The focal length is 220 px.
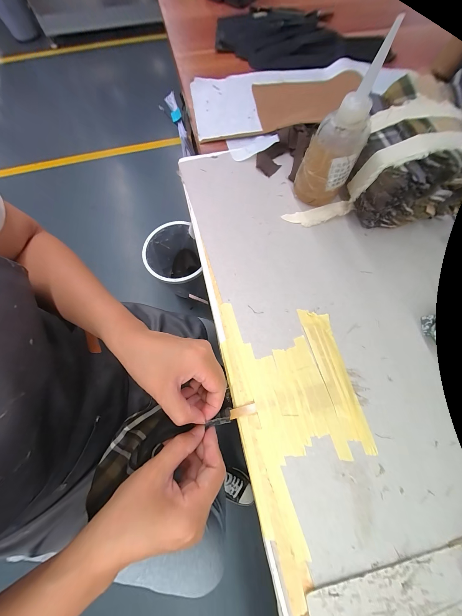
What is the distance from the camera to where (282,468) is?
0.723 ft

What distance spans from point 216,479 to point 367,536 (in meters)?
0.158

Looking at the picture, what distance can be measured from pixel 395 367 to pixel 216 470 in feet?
0.753

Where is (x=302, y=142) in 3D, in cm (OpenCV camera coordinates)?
(11.6, -26.9, 35.2)

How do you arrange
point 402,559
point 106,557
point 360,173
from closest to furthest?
point 106,557, point 402,559, point 360,173

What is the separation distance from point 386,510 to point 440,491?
2.39 inches

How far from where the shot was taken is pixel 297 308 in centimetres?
27.7

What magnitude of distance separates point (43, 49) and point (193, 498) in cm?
280.6

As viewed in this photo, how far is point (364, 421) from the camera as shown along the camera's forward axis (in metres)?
0.237

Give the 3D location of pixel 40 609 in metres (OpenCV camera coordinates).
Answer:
(-0.131, 0.207, 0.149)

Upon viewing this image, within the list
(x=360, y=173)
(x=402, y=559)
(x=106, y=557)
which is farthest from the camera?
(x=360, y=173)

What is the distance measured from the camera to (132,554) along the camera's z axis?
161mm

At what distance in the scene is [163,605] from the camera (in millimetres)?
825

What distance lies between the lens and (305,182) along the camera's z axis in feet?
1.007

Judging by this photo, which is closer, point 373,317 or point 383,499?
point 383,499

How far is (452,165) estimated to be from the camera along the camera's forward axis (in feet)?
0.764

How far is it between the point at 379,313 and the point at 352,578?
26.5cm

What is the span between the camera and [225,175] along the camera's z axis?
0.347 meters

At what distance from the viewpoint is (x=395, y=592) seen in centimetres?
19.2

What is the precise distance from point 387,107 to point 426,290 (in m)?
0.240

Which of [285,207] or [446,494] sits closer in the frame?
[446,494]

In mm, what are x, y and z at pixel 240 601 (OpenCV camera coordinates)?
(33, 996, 738)

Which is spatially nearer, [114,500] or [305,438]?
[114,500]
